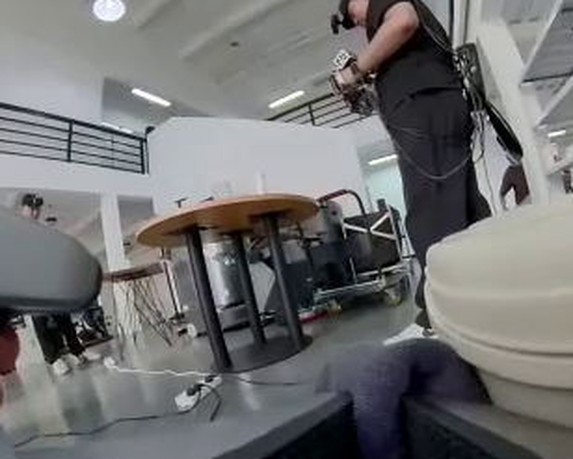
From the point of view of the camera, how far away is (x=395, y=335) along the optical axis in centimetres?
116.8

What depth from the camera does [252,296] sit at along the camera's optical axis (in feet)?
5.928

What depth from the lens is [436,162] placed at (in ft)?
2.881

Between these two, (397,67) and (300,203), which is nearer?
(397,67)

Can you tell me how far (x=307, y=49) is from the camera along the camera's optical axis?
6.371 meters

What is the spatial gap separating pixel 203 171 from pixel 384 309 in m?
3.967

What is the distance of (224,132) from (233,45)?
2.985 metres

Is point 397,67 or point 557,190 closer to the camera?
point 397,67

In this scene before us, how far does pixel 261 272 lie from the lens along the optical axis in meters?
2.198

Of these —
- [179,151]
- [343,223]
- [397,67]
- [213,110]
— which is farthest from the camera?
[213,110]

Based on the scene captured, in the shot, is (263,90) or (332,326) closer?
(332,326)

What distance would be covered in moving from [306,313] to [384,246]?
3.318 feet

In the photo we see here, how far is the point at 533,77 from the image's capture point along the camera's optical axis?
1.589 meters

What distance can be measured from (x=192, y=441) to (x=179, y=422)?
18.2 centimetres

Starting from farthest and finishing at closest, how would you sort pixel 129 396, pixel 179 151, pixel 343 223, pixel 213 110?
pixel 213 110 > pixel 179 151 > pixel 343 223 > pixel 129 396

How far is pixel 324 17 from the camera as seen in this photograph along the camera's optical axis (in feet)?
17.694

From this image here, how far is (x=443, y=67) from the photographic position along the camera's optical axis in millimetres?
871

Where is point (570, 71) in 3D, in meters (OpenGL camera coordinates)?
(2.229, 1.455, -1.425)

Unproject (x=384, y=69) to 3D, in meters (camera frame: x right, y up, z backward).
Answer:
(0.361, 0.665, -1.029)

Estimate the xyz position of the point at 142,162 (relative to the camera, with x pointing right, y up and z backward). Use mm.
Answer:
(-3017, 1382, -5867)

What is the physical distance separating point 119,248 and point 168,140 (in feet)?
7.028

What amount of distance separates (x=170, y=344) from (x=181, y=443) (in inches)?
75.73

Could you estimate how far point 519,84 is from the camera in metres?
1.719
